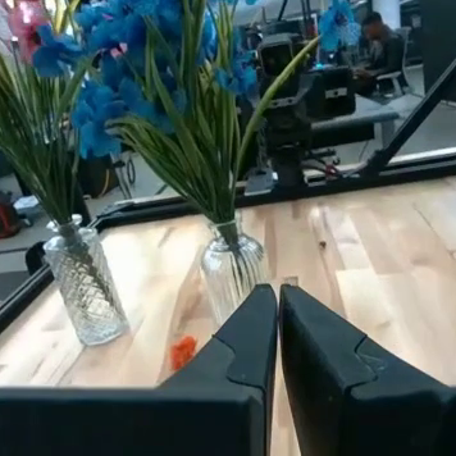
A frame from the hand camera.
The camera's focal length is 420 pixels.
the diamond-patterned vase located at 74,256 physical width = 5.0 cm
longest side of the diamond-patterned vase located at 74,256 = 13.1 cm
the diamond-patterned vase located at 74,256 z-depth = 40.7 cm
